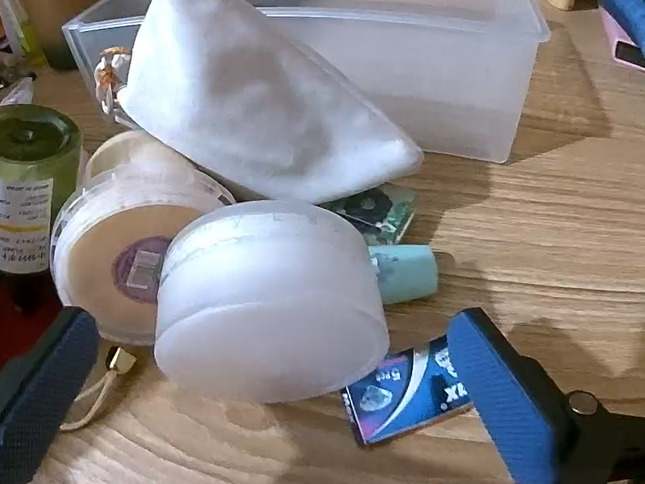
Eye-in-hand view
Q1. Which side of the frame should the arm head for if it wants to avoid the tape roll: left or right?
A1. Right.

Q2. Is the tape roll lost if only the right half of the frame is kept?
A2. Yes.

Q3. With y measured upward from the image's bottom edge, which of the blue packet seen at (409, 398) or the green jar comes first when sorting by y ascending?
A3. The blue packet.

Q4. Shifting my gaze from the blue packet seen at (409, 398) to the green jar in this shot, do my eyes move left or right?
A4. Left.

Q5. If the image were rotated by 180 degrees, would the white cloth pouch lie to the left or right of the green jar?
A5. Left.

